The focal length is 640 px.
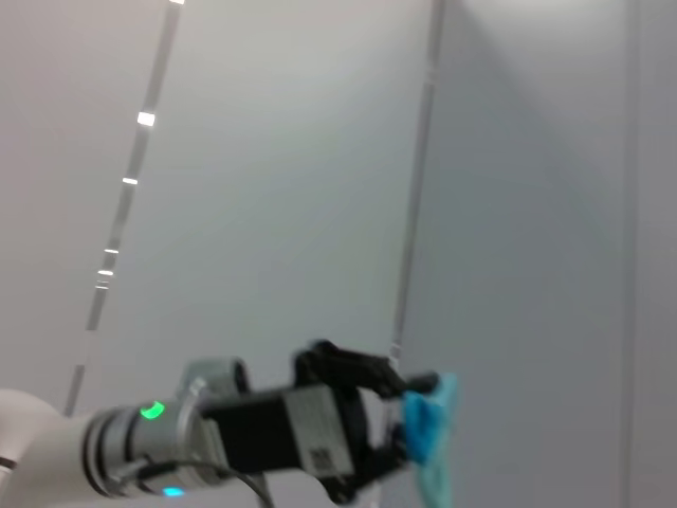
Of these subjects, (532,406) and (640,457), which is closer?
(640,457)

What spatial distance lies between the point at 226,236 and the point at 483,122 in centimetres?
38.0

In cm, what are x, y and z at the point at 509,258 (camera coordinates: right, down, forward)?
(18.8, 0.4, 73.7)

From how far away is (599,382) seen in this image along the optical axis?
1.886 ft

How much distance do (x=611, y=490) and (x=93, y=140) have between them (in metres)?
0.69

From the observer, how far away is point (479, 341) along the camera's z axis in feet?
2.44

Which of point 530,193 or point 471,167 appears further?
point 471,167

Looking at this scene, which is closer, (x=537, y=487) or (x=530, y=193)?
(x=537, y=487)

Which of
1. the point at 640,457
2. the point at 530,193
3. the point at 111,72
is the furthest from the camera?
the point at 111,72

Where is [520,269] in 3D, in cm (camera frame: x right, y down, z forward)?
(19.5, 1.5, 71.3)

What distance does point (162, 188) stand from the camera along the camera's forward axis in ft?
2.72

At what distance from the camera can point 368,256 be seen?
36.85 inches

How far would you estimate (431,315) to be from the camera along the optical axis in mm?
853

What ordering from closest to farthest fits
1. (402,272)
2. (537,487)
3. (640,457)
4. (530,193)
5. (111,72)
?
(640,457) → (537,487) → (530,193) → (111,72) → (402,272)

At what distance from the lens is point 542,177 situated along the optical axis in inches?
28.74

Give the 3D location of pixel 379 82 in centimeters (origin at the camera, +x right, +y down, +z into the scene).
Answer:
(5.3, -27.4, 101.3)

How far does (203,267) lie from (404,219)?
318 millimetres

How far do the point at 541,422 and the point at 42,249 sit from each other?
58.0 centimetres

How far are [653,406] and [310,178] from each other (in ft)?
1.81

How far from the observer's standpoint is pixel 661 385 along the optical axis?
1.704 ft

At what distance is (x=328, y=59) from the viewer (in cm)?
98.3

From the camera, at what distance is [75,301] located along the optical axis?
755 mm
